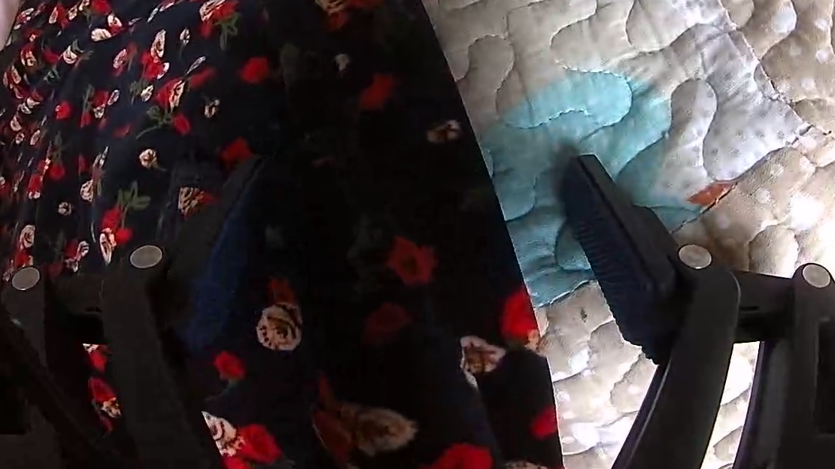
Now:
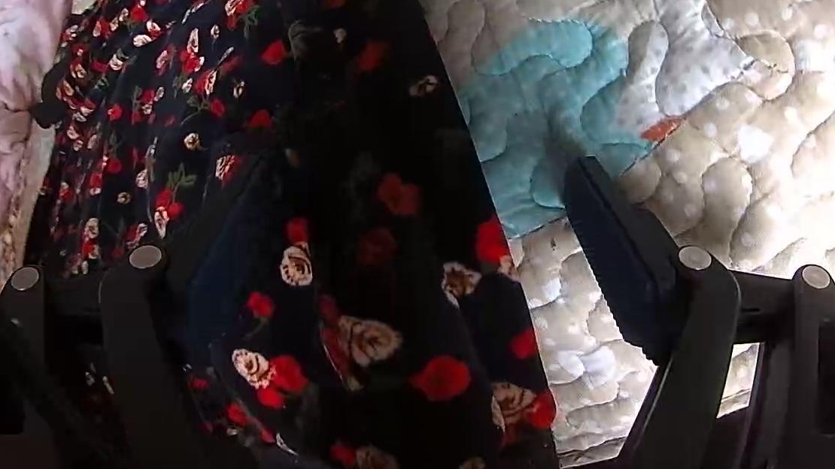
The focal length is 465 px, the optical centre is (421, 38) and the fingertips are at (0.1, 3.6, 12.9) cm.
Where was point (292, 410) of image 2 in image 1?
out of view
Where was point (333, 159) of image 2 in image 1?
[331, 213]
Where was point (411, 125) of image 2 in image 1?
[426, 178]
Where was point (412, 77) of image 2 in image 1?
[430, 120]
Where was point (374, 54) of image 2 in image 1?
[383, 90]
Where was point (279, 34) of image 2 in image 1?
[263, 50]
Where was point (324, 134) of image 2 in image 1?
[319, 179]
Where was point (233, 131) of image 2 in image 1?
[203, 158]
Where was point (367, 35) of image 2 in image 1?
[374, 66]
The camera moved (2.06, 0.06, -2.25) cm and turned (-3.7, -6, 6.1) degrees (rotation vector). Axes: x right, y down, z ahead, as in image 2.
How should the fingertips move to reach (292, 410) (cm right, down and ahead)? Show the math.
In image 1: out of view, so can't triangulate
Depth ≈ 11.3 cm
Right of the camera ≈ -4.3 cm
Down from the camera ≈ 12.4 cm
Offset = (right, down, depth) - fingertips = (-4.3, 12.4, 11.3) - (0.1, 3.6, 12.9) = (-4.4, 8.8, -1.6) cm
Between the fingers? no
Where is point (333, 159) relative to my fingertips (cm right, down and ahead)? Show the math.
In image 1: (331, 213)
Lens distortion: small
Without the rotation = (331, 213) rotated by (3.7, 6, -6.1) degrees = (399, 183)
Shift in x = 399 - 333 = 66 px
Pixels from centre = 399 - 421 = -22 px
Depth = (focal length · move right - pixels from centre · move ahead) / shift = (465 · 2.06 - (-22) · (-2.25)) / 66 = (957.9 - 49.5) / 66 = 908.4 / 66 = 13.8 cm
Right of the camera = (x - centre x) · depth / focal length = (333 - 421) · 13.8 / 465 = -2.6 cm
Down from the camera = (y - centre y) · depth / focal length = (159 - 38) · 13.8 / 465 = 3.6 cm
Offset = (right, down, depth) - fingertips = (-2.6, 3.6, 13.8) - (0.1, 3.6, 12.9) = (-2.7, 0.0, 0.9) cm
Between the fingers? maybe
